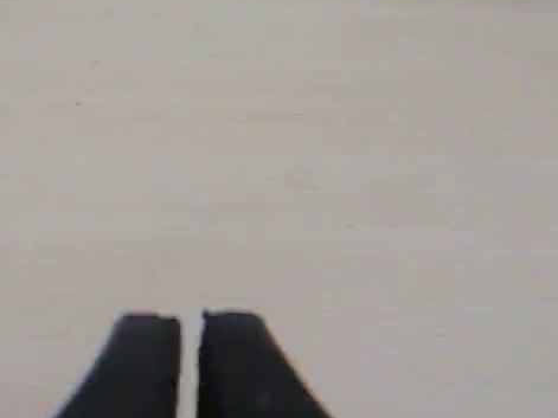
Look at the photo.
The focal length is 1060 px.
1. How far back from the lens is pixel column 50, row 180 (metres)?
0.474 m
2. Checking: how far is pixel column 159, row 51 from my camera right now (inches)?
23.4 in
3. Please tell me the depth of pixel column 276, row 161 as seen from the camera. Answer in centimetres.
50.6 cm
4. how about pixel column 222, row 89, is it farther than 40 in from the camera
No
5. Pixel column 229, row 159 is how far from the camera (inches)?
19.8 in
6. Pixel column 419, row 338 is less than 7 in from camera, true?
No
